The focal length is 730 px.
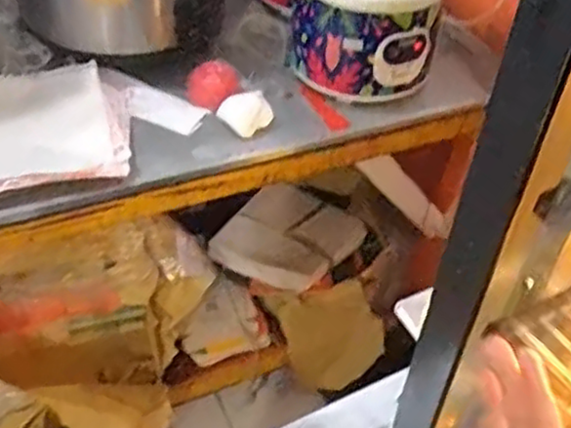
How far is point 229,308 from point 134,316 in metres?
0.22

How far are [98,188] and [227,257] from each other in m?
0.72

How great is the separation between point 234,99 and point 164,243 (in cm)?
36.1

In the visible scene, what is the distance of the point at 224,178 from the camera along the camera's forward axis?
3.782ft

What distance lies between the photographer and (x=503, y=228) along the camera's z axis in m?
0.41

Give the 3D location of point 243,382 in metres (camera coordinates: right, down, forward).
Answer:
(-0.098, 0.396, 1.725)

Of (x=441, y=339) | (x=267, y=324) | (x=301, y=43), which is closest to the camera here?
(x=441, y=339)

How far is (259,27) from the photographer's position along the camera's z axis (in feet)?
4.65

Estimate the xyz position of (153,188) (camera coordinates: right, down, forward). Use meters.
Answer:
(-0.201, -0.039, 1.113)

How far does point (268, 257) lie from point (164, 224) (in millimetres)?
365

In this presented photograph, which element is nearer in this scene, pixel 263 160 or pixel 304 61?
pixel 263 160

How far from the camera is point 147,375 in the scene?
150.5 cm

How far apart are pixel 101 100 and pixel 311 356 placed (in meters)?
0.80

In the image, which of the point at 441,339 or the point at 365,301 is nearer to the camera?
the point at 441,339

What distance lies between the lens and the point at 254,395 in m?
1.74

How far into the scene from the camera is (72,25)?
133.5 centimetres

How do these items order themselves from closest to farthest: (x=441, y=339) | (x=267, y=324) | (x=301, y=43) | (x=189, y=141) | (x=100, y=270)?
(x=441, y=339) < (x=189, y=141) < (x=301, y=43) < (x=100, y=270) < (x=267, y=324)

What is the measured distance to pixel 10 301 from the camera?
1.47 metres

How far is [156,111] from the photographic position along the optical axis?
1201 millimetres

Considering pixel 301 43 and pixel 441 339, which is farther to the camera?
pixel 301 43

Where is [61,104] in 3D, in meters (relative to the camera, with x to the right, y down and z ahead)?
(-0.371, -0.182, 1.213)

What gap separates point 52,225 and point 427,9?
0.69m

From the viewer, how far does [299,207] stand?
1760 mm
